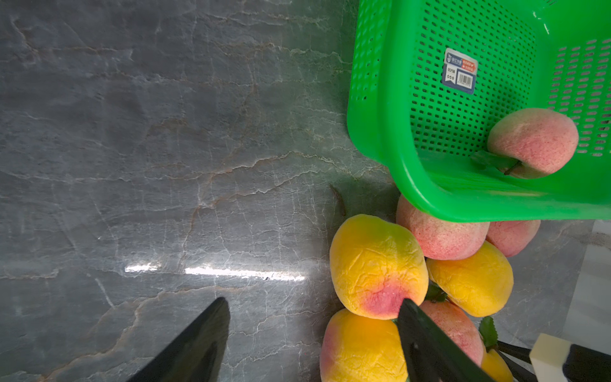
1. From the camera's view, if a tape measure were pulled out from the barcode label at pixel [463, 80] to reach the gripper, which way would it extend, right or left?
left
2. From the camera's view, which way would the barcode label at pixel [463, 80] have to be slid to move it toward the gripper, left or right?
left
